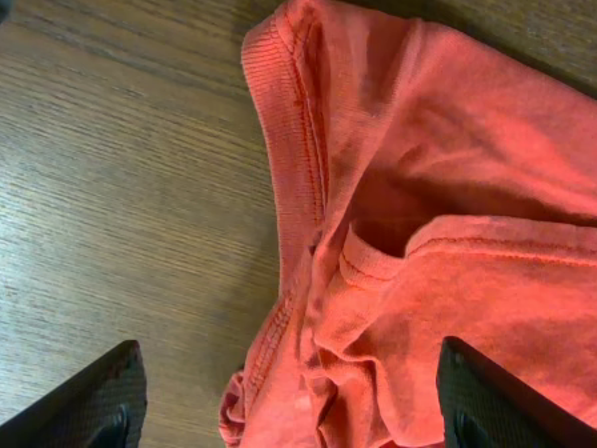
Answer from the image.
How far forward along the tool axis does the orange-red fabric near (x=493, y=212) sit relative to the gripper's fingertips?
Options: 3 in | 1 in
3 in
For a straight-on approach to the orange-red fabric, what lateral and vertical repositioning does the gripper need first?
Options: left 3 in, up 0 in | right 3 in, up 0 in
right 3 in, up 0 in
